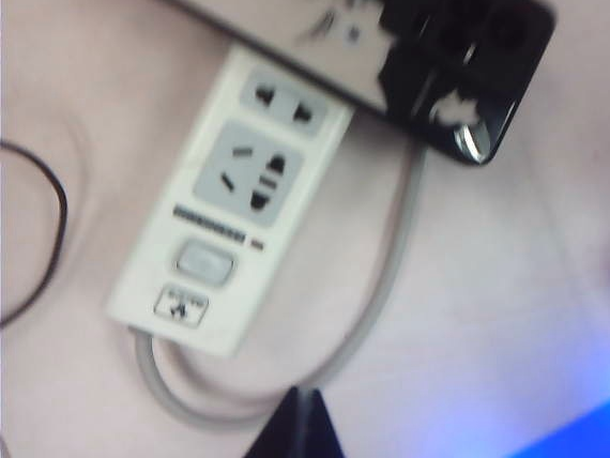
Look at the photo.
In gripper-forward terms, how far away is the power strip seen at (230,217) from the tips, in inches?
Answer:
4.0
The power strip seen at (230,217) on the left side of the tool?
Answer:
yes
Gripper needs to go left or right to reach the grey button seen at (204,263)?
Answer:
left
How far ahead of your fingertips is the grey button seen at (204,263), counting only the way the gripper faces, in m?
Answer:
0.092
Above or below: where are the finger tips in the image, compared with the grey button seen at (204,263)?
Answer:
below
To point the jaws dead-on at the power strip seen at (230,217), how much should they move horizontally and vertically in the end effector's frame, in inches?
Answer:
1.6 left, then 0.8 down
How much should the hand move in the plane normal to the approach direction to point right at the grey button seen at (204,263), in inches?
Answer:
2.0 left, then 1.4 down
